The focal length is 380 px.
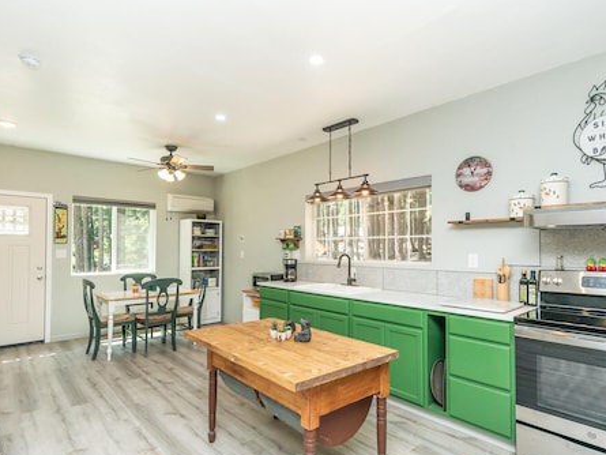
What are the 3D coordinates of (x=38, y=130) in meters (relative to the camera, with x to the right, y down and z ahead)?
(-2.94, -1.08, 4.30)

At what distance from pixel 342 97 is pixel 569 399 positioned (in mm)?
2689

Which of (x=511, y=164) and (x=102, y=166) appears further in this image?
(x=102, y=166)

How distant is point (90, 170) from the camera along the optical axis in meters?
5.60

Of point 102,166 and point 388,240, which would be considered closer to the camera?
point 388,240

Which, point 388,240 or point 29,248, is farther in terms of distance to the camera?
point 29,248

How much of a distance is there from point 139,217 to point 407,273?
4.39 m

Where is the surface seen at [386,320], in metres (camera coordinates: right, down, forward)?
(0.69, 0.78, 3.16)

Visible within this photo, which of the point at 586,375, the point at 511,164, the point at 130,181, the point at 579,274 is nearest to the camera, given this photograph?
the point at 586,375

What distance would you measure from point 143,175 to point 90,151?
93 centimetres

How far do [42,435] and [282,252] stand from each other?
10.9ft

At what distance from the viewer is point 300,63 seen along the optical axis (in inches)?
108

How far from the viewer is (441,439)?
264 centimetres

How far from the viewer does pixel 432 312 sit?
113 inches

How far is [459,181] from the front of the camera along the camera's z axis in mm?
3391

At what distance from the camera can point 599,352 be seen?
2.03 metres

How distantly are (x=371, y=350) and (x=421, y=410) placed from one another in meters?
1.31

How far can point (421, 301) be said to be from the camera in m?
3.10

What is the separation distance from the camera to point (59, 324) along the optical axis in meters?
5.28

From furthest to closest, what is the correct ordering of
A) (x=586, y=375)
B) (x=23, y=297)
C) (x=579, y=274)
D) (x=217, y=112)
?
(x=23, y=297) → (x=217, y=112) → (x=579, y=274) → (x=586, y=375)

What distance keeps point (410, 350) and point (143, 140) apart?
3821 millimetres

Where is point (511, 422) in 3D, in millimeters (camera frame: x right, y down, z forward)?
(1325, 1247, 2407)

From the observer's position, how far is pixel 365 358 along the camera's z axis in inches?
77.5
